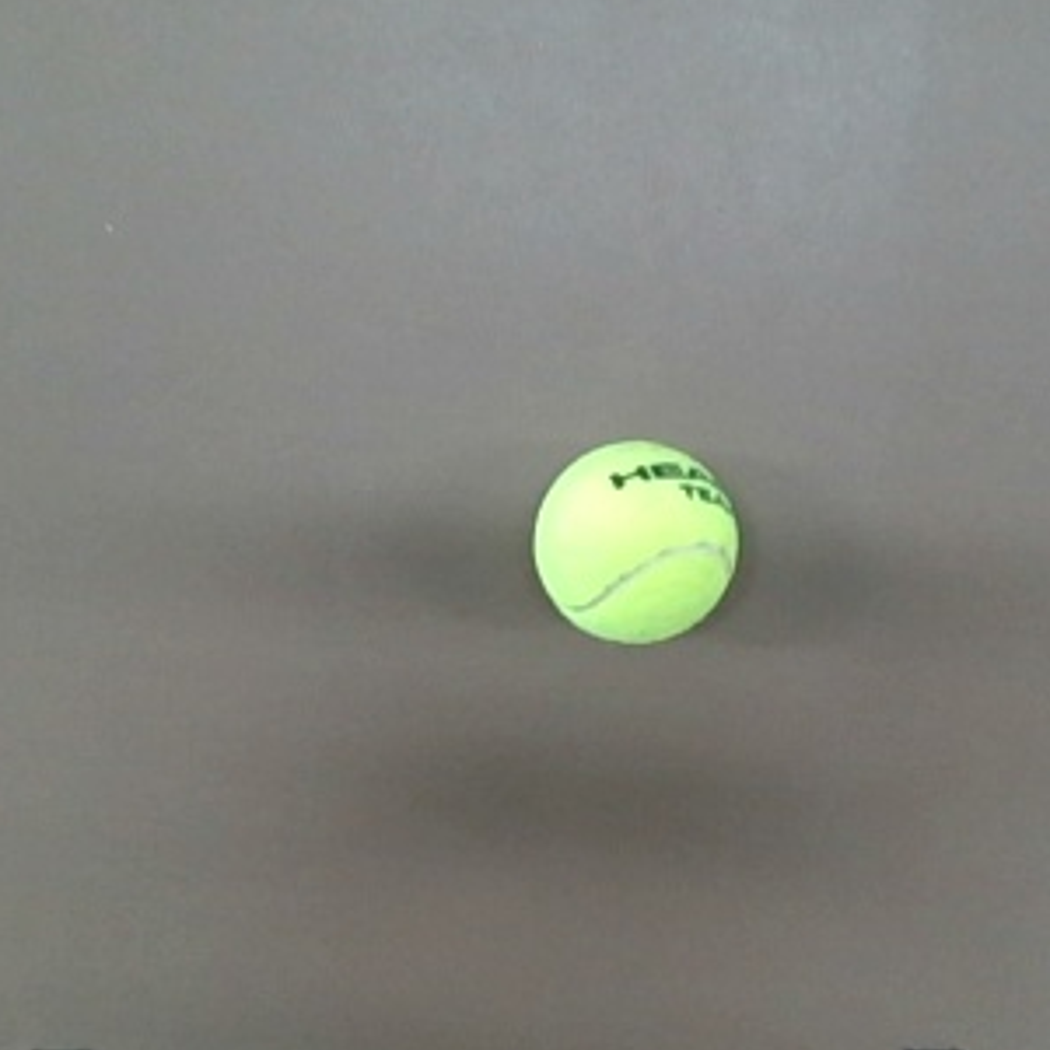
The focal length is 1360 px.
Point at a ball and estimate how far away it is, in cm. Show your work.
Pixel: (638, 540)
Opposite edges: (533, 544), (740, 544)
Span in pixels = 740 - 533 = 207 px
True span: about 6.5 cm
Distance = focal length * true span / span in pixels = 1360 * 6.5 / 207 = 42.7 cm
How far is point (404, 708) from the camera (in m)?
0.493
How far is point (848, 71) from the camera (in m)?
0.439
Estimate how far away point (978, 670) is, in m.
0.478
